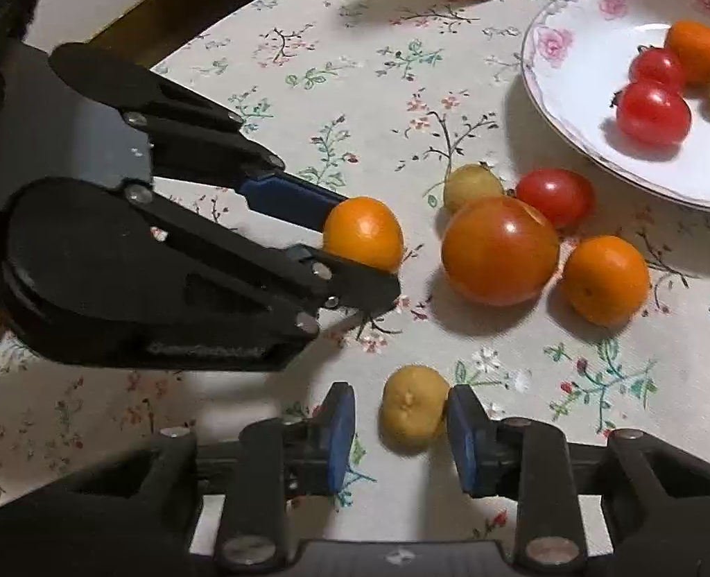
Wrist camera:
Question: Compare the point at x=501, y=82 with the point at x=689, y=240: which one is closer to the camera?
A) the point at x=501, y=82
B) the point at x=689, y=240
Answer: B

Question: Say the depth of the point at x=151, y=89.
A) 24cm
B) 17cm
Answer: B

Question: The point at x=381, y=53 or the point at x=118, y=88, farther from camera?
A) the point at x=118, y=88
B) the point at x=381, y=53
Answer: B

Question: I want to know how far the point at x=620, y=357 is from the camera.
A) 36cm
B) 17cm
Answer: B

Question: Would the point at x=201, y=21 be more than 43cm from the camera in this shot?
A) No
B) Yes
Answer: B

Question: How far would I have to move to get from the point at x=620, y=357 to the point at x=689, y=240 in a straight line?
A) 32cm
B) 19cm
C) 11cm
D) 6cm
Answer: D

